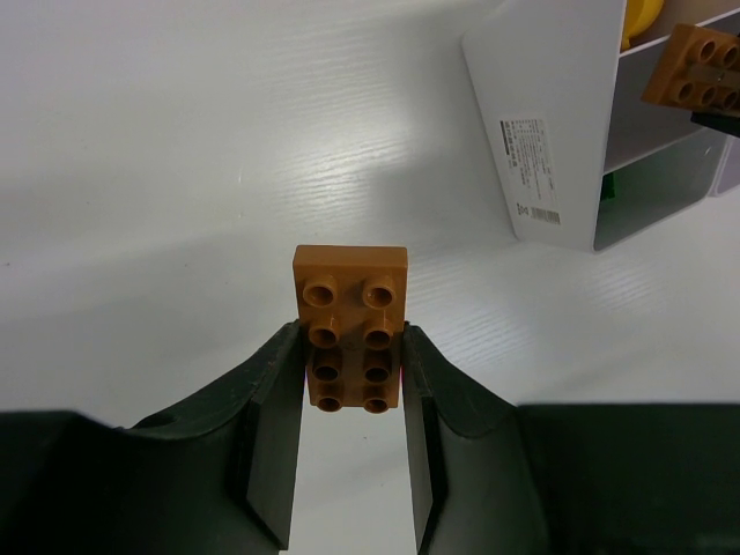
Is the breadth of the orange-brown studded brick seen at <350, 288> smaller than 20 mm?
Nope
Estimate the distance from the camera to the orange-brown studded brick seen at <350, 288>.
It's 129 mm away.
